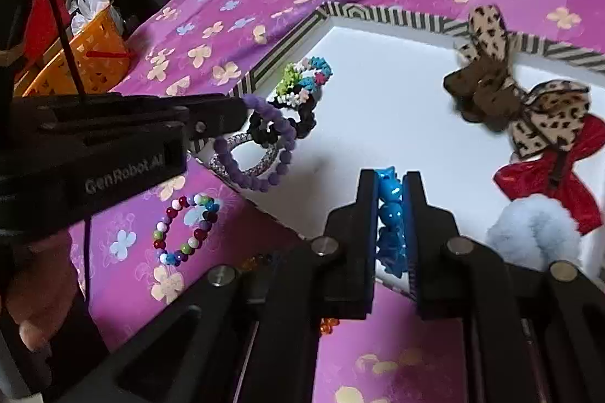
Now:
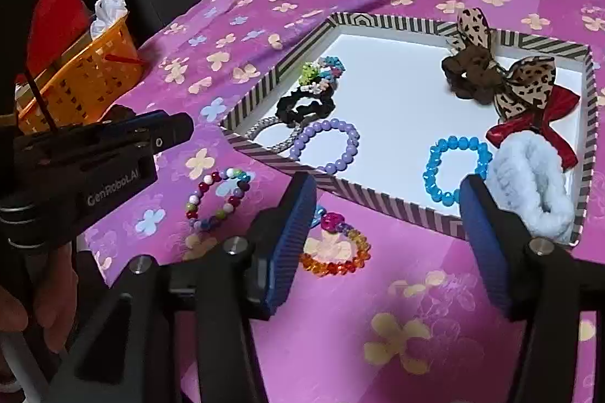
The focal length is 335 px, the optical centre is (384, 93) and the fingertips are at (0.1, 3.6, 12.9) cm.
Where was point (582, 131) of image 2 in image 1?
out of view
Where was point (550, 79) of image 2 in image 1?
[582, 115]
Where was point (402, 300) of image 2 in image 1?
[370, 376]
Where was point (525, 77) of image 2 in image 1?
[550, 107]
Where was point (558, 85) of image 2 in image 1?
[589, 114]
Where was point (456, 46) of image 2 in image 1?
[466, 52]
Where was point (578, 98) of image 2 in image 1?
out of view
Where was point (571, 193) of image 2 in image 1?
[589, 263]
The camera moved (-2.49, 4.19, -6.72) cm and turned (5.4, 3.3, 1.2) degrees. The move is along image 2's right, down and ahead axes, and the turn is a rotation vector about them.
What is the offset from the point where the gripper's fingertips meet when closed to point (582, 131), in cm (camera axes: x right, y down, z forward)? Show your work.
Same point in image 1: out of view, so can't triangulate
Depth by eye: about 25.9 cm
Right of the camera: about 17.6 cm
Down from the camera: about 3.4 cm
Offset = (right, down, depth) - fingertips = (17.6, 3.4, 25.9) - (0.1, 3.6, 12.9) = (17.5, -0.2, 13.0) cm
Is that point where the fingertips would close? no
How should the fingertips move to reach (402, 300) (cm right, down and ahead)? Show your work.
Same point in image 1: (370, 376)
Lens distortion: too large to triangulate
Depth by eye: about 19.8 cm
Right of the camera: about 1.2 cm
Down from the camera: about 14.2 cm
Offset = (right, down, depth) - fingertips = (1.2, 14.2, 19.8) - (0.1, 3.6, 12.9) = (1.1, 10.6, 6.9) cm
Is that point where the fingertips would close? no
